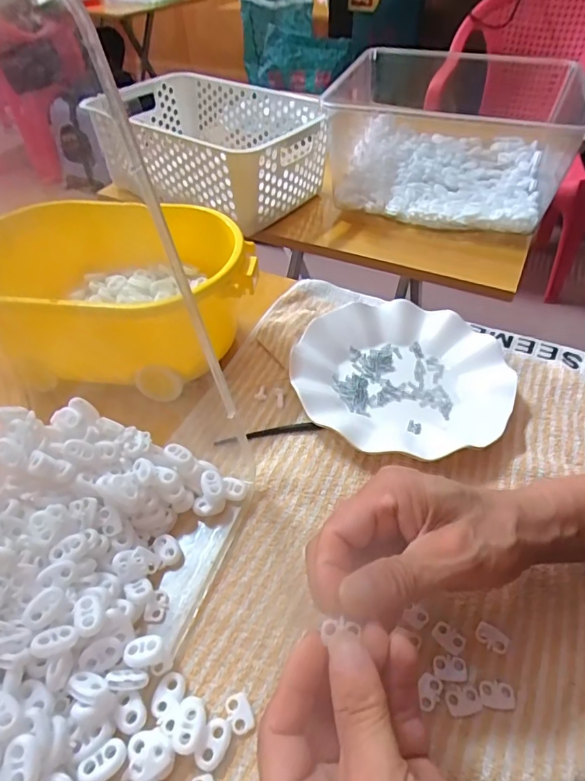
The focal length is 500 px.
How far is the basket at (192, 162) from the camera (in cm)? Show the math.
Opposite edges: (81, 108), (325, 156)
Actual span ≈ 35.1 cm
Span in the image = √((325 − 81)² + (156 − 108)²) = 249 px
Depth = focal length × actual span ÷ span in the image = 500 × 35.1 ÷ 249 = 70.5 cm
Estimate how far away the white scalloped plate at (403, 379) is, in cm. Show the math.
Opposite edges: (289, 379), (517, 379)
Actual span ≈ 20.0 cm
Span in the image = 517 − 289 = 228 px
Depth = focal length × actual span ÷ span in the image = 500 × 20.0 ÷ 228 = 43.9 cm
